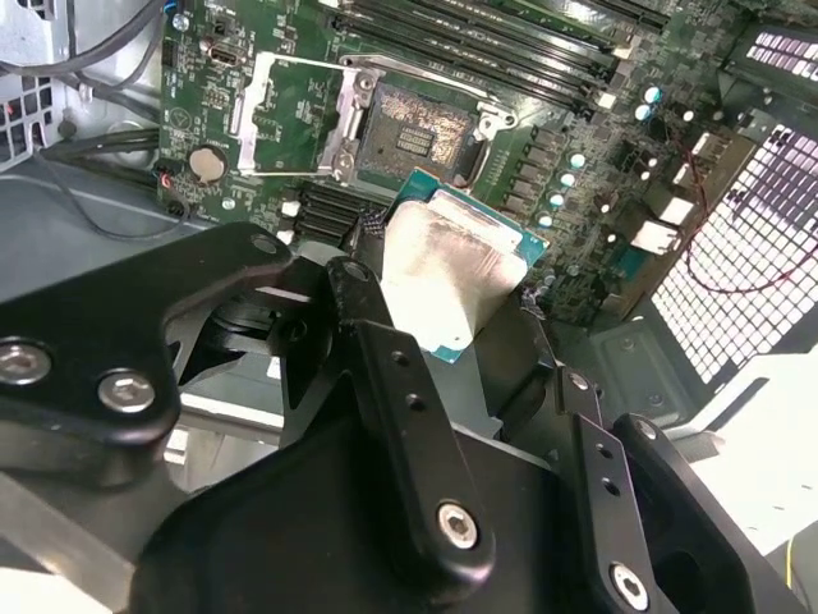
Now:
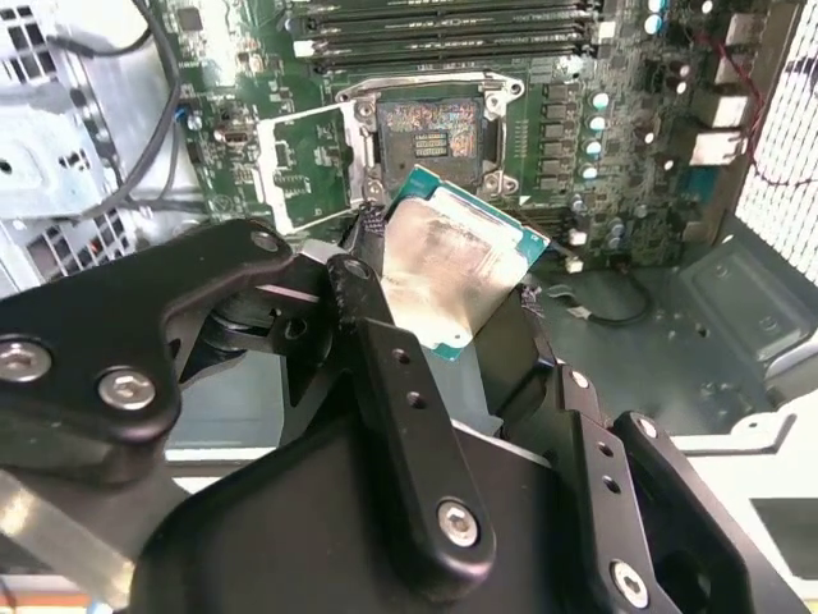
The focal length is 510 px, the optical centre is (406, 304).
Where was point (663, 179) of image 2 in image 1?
[602, 249]
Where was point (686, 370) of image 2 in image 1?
hidden
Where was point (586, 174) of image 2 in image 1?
[541, 220]
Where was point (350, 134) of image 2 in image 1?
[343, 101]
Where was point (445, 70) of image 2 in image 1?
[453, 77]
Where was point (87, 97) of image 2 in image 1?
out of view
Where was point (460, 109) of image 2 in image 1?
[454, 118]
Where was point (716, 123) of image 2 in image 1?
[663, 216]
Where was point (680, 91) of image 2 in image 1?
[643, 178]
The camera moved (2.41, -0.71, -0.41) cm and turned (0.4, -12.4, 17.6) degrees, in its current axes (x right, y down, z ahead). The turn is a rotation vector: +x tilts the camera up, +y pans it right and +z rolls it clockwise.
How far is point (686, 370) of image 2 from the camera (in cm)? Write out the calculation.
In image 1: hidden, so can't triangulate
Depth ≈ 26.0 cm
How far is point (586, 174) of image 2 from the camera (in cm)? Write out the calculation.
In image 1: (541, 220)
Lens distortion: small
With the camera's turn undone = (541, 220) rotated by (-0.4, 12.4, -17.6) degrees = (631, 160)
Parallax in x = 631 - 586 = 45 px
Pixels from centre = 631 - 406 = 225 px
Depth = (focal length · move right - pixels from centre · move ahead) / parallax = (510 · 2.41 - 225 · (-0.41)) / 45 = (1229.1 - (-92.25)) / 45 = 1321.35 / 45 = 29.4 cm
